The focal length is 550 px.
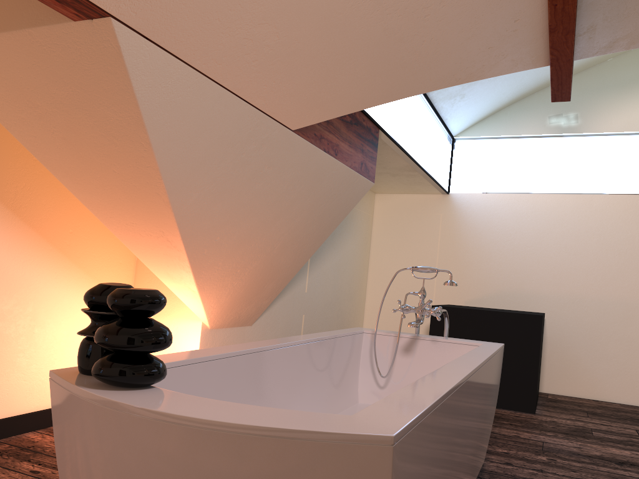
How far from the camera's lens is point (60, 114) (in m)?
1.89

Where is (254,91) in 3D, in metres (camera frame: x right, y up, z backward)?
(-0.24, 0.63, -2.06)

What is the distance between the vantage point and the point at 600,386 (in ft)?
16.8

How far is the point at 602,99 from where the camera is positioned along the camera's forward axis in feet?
17.4

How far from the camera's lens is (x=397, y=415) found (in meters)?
1.08

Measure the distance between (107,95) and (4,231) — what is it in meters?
1.32

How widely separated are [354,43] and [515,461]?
7.73 feet

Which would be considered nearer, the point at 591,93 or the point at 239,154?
the point at 239,154

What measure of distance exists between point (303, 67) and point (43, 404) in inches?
88.8

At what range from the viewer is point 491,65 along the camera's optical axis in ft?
8.49

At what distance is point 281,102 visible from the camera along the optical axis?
7.22ft

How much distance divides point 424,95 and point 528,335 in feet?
7.00

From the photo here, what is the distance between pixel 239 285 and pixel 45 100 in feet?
5.21

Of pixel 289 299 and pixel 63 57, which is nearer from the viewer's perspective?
pixel 63 57

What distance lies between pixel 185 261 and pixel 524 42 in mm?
1845

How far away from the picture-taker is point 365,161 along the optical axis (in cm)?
338

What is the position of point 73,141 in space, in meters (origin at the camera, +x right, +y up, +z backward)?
(-0.89, 0.44, -2.01)

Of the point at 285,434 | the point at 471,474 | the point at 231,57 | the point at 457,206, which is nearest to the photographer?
the point at 285,434

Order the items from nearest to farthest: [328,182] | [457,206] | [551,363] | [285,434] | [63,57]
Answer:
[285,434], [63,57], [328,182], [551,363], [457,206]

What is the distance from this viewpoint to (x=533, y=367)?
14.2 feet

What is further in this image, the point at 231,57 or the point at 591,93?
the point at 591,93

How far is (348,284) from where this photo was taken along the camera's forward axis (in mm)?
5531

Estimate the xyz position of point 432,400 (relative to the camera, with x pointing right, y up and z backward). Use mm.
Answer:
(257, -314, -1253)
